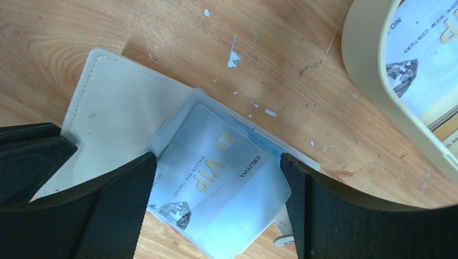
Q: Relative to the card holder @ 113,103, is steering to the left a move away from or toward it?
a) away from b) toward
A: b) toward
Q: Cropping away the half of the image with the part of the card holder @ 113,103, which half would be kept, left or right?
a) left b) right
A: b) right
